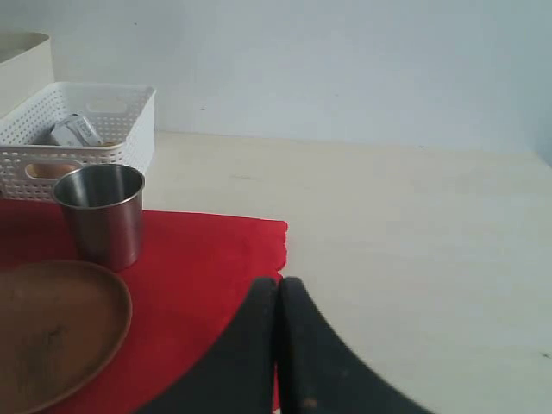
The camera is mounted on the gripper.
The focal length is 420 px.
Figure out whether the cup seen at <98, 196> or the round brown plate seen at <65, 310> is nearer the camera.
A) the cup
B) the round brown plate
B) the round brown plate
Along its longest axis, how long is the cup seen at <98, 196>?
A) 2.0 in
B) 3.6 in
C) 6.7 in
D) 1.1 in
B) 3.6 in
